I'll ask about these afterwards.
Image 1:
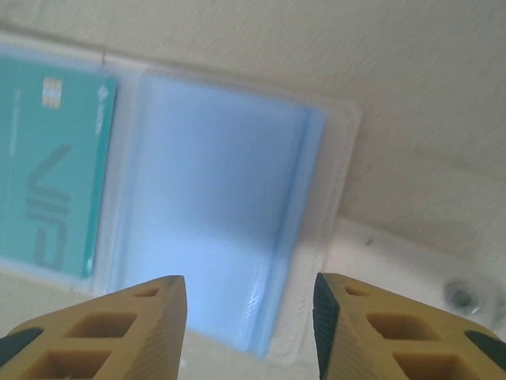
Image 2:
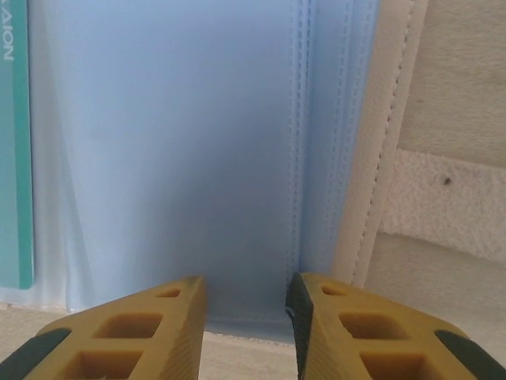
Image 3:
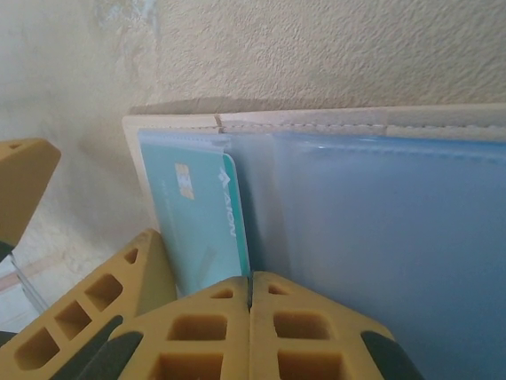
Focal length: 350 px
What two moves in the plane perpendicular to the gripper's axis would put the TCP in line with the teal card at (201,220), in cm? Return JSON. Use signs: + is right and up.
{"right_cm": -1.6, "up_cm": 0.7}

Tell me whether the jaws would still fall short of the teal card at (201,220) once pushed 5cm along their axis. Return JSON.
{"answer": false}

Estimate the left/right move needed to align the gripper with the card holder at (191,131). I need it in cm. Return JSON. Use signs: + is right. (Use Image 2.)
{"right_cm": -1.6}

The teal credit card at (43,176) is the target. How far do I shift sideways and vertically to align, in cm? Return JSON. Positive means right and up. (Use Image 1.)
{"right_cm": -9.0, "up_cm": 0.1}

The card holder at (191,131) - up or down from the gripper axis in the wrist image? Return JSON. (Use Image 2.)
{"answer": "up"}

